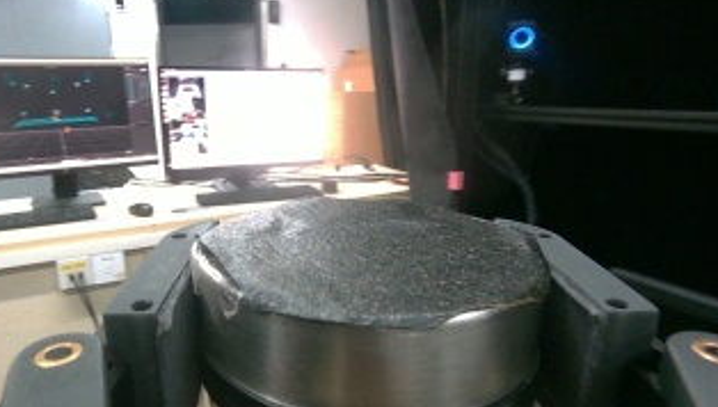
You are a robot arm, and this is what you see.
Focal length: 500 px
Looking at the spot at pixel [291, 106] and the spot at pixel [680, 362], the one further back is the spot at pixel [291, 106].
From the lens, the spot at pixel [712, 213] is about 1.14 metres away.
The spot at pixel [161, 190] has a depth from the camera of 1.72 metres.
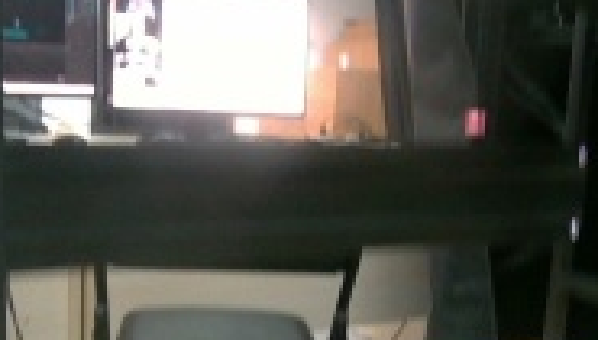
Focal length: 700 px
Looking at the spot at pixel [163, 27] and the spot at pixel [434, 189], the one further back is the spot at pixel [163, 27].
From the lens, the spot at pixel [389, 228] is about 0.37 metres away.
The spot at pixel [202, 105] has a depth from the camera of 1.98 metres.
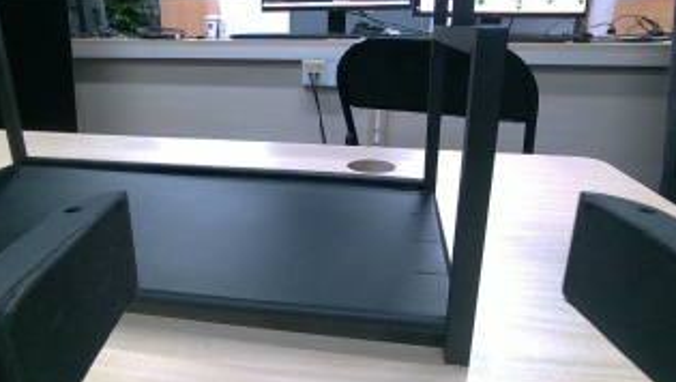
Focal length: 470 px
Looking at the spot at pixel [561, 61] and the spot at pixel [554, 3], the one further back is the spot at pixel [554, 3].
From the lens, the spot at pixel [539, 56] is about 1.46 metres away.
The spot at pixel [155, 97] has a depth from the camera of 1.69 metres.
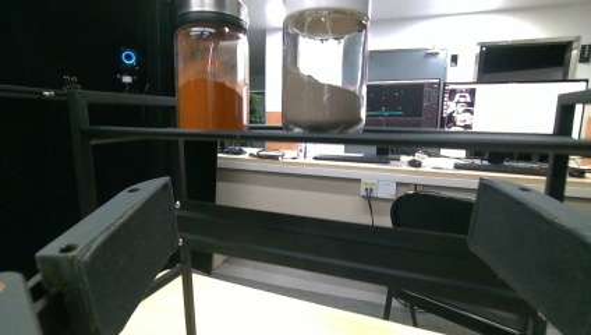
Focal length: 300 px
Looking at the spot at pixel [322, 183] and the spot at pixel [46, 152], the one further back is the spot at pixel [322, 183].
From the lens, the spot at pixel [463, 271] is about 0.24 metres away.
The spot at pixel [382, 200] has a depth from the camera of 1.53 metres.
